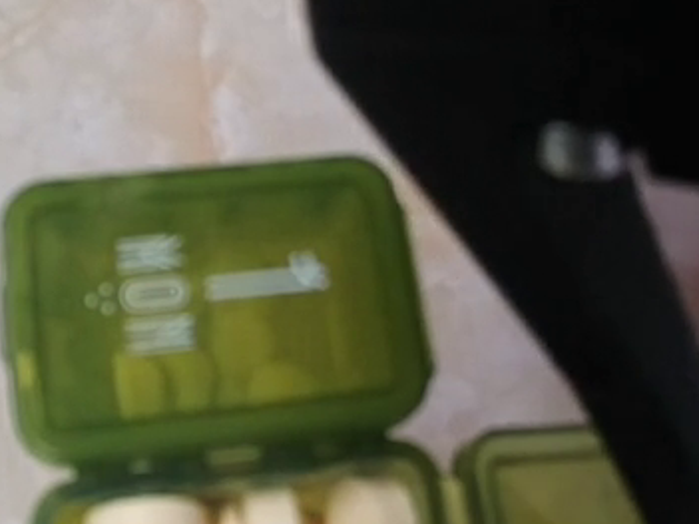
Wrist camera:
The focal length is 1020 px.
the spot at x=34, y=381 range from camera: 89 mm
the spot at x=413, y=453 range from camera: 99 mm
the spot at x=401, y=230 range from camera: 100 mm
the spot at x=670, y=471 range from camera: 92 mm
